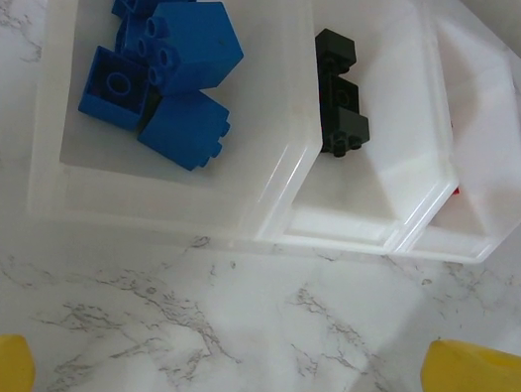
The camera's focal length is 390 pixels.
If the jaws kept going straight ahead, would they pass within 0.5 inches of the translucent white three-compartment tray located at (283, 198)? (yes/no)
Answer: No.
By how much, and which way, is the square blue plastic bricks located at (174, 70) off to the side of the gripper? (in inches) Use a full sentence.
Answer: The TCP must translate sideways to align with the square blue plastic bricks located at (174, 70), by 1.1 inches to the left.
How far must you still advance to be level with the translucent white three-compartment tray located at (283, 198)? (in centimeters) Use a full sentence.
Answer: Along the gripper's pointing direction, the translucent white three-compartment tray located at (283, 198) lies ahead of the fingertips by 12.8 centimeters.
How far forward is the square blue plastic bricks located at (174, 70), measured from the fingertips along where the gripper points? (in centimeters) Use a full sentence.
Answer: Along the gripper's pointing direction, the square blue plastic bricks located at (174, 70) lies ahead of the fingertips by 13.7 centimeters.
